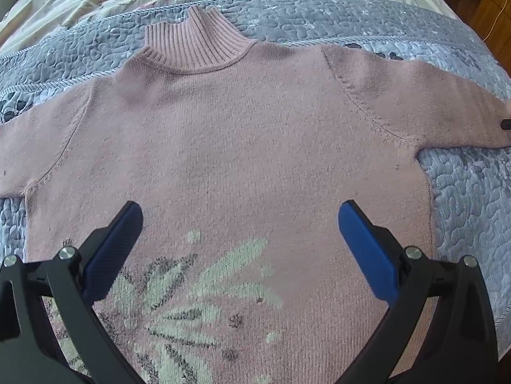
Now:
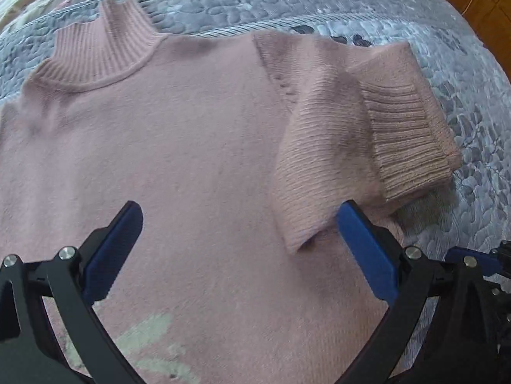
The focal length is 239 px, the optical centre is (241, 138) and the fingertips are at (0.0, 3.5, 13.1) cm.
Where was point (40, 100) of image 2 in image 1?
[144, 76]
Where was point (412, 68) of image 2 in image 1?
[432, 79]
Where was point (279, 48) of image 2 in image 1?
[339, 57]
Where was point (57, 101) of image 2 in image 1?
[162, 78]
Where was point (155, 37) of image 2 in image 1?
[245, 41]
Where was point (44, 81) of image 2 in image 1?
[149, 61]
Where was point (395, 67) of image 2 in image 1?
[419, 77]
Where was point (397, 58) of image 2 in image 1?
[421, 71]
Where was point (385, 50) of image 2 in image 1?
[412, 64]
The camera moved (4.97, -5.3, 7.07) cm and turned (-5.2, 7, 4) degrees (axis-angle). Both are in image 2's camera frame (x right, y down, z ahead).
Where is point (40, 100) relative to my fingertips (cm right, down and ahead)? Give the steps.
In image 1: (144, 76)
Lens distortion: too large to triangulate
Estimated depth ≈ 18.8 cm
Right of the camera ≈ -21.8 cm
Down from the camera ≈ -4.1 cm
Offset = (right, down, depth) - fingertips = (-21.8, -4.1, 18.8) - (0.0, 3.5, 13.1) = (-21.8, -7.6, 5.7) cm
Between the fingers? no
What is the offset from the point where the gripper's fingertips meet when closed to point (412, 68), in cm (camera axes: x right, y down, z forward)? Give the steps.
In image 1: (432, 79)
Lens distortion: too large to triangulate
Estimated depth ≈ 20.1 cm
Right of the camera ≈ 18.5 cm
Down from the camera ≈ -7.5 cm
Offset = (right, down, depth) - fingertips = (18.5, -7.5, 20.1) - (0.0, 3.5, 13.1) = (18.5, -11.0, 7.0) cm
Between the fingers? no
